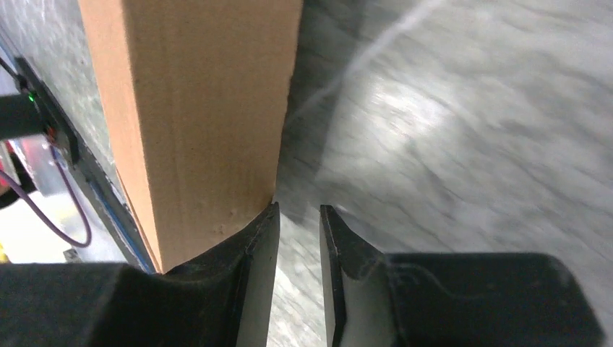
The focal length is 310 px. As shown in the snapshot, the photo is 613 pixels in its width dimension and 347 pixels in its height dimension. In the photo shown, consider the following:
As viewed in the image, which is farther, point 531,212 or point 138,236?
point 138,236

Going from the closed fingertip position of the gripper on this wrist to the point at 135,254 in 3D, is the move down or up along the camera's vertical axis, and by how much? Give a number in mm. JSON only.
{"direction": "down", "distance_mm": 88}

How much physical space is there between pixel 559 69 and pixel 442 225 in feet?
0.20

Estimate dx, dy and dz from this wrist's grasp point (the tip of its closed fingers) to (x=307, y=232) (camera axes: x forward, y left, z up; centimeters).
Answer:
(2.0, -0.3, -1.4)

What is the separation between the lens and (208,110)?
106 millimetres

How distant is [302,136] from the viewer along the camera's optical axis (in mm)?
149

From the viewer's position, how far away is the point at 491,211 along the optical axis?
0.10 m

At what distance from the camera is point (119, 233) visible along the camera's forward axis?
1.368 ft

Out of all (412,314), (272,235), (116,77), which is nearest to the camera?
(412,314)

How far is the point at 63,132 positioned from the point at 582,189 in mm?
538

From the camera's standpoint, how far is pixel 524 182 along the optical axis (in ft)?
0.31

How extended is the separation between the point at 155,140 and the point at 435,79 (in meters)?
0.09

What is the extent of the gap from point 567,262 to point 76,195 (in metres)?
0.66

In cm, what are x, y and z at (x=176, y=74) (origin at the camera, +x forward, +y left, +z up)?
(9.4, 4.1, 2.9)

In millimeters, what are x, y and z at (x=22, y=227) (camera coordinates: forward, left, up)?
(2414, 2256, -430)

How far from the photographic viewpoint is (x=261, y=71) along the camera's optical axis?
0.362ft

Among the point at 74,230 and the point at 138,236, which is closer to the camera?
the point at 138,236

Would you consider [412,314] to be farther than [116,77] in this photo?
No

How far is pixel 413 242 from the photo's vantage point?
0.13 meters

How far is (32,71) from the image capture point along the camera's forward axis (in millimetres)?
470

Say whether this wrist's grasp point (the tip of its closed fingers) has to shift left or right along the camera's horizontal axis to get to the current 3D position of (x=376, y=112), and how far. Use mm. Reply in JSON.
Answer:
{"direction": "right", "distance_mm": 31}

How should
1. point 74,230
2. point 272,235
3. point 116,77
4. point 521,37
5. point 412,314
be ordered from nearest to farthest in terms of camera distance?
point 412,314 < point 521,37 < point 116,77 < point 272,235 < point 74,230

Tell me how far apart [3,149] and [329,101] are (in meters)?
1.55

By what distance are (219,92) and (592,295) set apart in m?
0.13

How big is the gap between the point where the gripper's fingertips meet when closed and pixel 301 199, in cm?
1.5

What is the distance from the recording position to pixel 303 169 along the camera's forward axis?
0.16 m

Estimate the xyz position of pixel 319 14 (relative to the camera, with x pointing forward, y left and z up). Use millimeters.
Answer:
(122, -3, 62)
